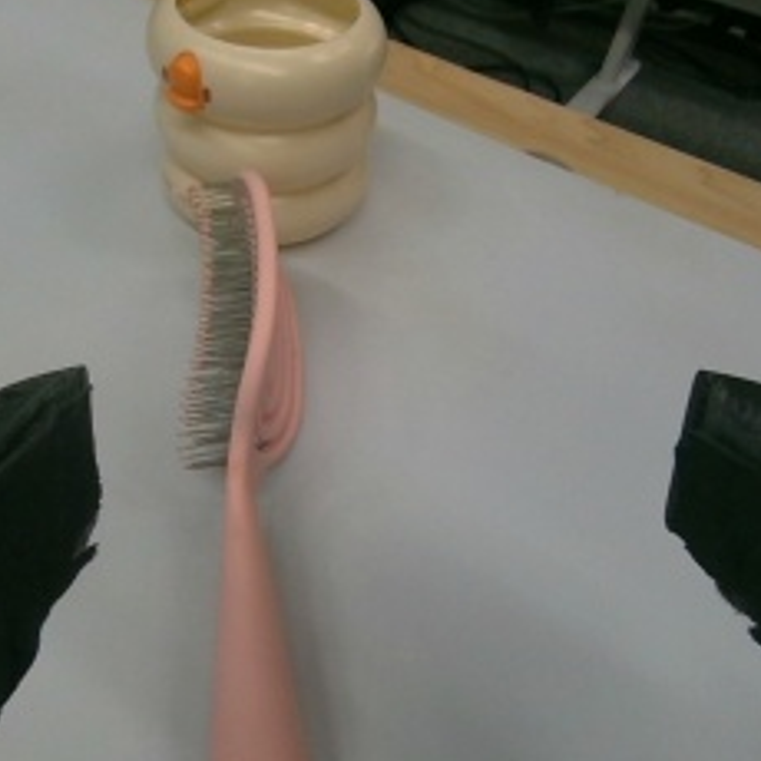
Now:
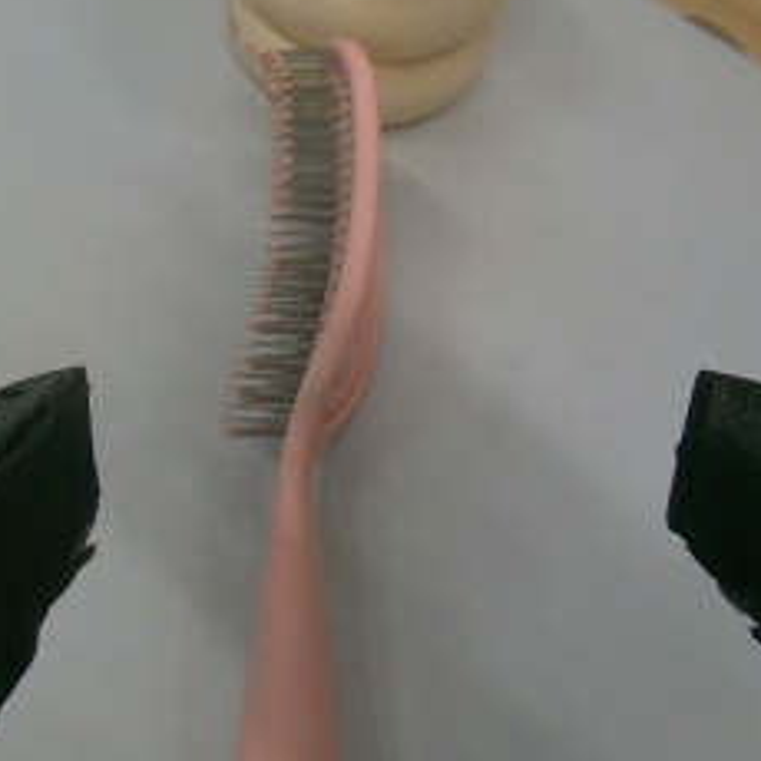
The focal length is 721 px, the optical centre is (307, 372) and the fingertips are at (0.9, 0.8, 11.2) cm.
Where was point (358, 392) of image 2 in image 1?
[290, 433]
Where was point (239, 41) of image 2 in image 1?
[173, 193]
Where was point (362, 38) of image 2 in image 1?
[260, 169]
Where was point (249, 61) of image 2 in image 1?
[181, 206]
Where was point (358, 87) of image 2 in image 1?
[257, 199]
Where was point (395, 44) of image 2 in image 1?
[289, 178]
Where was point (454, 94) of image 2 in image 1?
[344, 216]
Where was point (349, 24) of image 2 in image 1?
[251, 164]
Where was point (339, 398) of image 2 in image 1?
[273, 432]
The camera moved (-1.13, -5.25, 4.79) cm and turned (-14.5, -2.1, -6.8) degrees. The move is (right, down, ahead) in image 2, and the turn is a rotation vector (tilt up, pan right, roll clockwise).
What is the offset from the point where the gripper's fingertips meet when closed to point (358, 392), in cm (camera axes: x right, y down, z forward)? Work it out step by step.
In image 1: (290, 433)
Lens distortion: small
Without the rotation = (290, 433) rotated by (14.5, 2.1, 6.8) degrees = (320, 249)
Disparity in y = 249 - 392 = -143 px
Pixels from centre = 249 - 372 = -123 px
Depth = (focal length · move down - pixels from centre · move ahead) / disparity = (721 · (-5.25) - (-123) · 4.79) / (-143) = (-3785.25 - (-589.17)) / (-143) = -3196.08 / (-143) = 22.4 cm
Right of the camera = (x - centre x) · depth / focal length = (358 - 307) · 22.4 / 721 = 1.6 cm
Down from the camera = (y - centre y) · depth / focal length = (392 - 372) · 22.4 / 721 = 0.6 cm
From the fingertips = (right, down, depth) - fingertips = (1.6, 0.6, 22.4) - (0.9, 0.8, 11.2) = (0.7, -0.2, 11.2) cm
If I closed now, would that point be between the fingertips? no
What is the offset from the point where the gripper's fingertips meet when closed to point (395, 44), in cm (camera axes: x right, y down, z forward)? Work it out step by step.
In image 1: (289, 178)
Lens distortion: small
Without the rotation = (289, 178) rotated by (14.5, 2.1, 6.8) degrees = (352, -36)
Disparity in y = -36 - 44 = -80 px
Pixels from centre = -36 - 372 = -408 px
Depth = (focal length · move down - pixels from centre · move ahead) / disparity = (721 · (-5.25) - (-408) · 4.79) / (-80) = (-3785.25 - (-1954.32)) / (-80) = -1830.93 / (-80) = 22.9 cm
Right of the camera = (x - centre x) · depth / focal length = (395 - 307) · 22.9 / 721 = 2.8 cm
Down from the camera = (y - centre y) · depth / focal length = (44 - 372) · 22.9 / 721 = -10.4 cm
From the fingertips = (right, down, depth) - fingertips = (2.8, -10.4, 22.9) - (0.9, 0.8, 11.2) = (1.9, -11.2, 11.7) cm
If I closed now, would that point be between the fingertips? no
